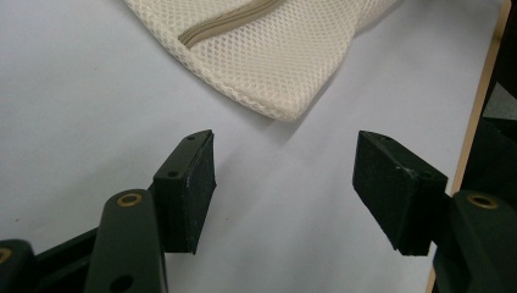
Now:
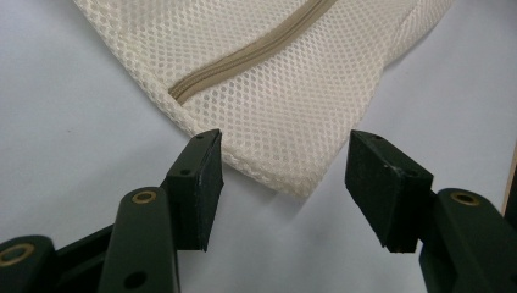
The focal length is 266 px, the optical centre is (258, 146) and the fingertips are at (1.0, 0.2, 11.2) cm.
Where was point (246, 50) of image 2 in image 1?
[241, 10]
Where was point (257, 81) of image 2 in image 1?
[252, 35]
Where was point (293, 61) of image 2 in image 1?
[281, 21]
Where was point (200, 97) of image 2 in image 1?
[204, 43]
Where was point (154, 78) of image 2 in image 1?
[165, 28]
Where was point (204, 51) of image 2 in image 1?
[206, 8]
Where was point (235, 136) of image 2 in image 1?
[235, 74]
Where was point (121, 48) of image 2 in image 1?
[137, 3]
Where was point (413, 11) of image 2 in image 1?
out of view
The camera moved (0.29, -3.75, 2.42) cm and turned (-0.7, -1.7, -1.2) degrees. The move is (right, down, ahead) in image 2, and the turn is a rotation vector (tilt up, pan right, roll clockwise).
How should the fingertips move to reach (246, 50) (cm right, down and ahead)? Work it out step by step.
In image 1: (241, 10)
Lens distortion: small
Corrected for the turn = (241, 10) rotated by (0.7, 1.7, 1.2) degrees = (252, 6)
Disparity in y = 6 - 50 = -44 px
Pixels from centre = 6 - 146 = -140 px
Depth = (focal length * move down - pixels from centre * move ahead) / disparity = (266 * (-3.75) - (-140) * 2.42) / (-44) = (-997.5 - (-338.8)) / (-44) = -658.7 / (-44) = 15.0 cm
Right of the camera = (x - centre x) * depth / focal length = (246 - 258) * 15.0 / 266 = -0.7 cm
Down from the camera = (y - centre y) * depth / focal length = (50 - 146) * 15.0 / 266 = -5.4 cm
From the fingertips = (right, down, depth) - fingertips = (-0.7, -5.4, 15.0) - (1.0, 0.2, 11.2) = (-1.7, -5.6, 3.8) cm
Is that point where the fingertips would close? no
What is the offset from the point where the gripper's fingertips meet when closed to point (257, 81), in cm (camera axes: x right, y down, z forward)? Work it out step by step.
In image 1: (252, 35)
Lens distortion: small
Corrected for the turn = (252, 35) rotated by (0.7, 1.7, 1.2) degrees = (262, 31)
Disparity in y = 31 - 81 = -50 px
Pixels from centre = 31 - 146 = -115 px
Depth = (focal length * move down - pixels from centre * move ahead) / disparity = (266 * (-3.75) - (-115) * 2.42) / (-50) = (-997.5 - (-278.3)) / (-50) = -719.2 / (-50) = 14.4 cm
Right of the camera = (x - centre x) * depth / focal length = (257 - 258) * 14.4 / 266 = -0.1 cm
Down from the camera = (y - centre y) * depth / focal length = (81 - 146) * 14.4 / 266 = -3.5 cm
From the fingertips = (right, down, depth) - fingertips = (-0.1, -3.5, 14.4) - (1.0, 0.2, 11.2) = (-1.1, -3.7, 3.2) cm
Is that point where the fingertips would close? no
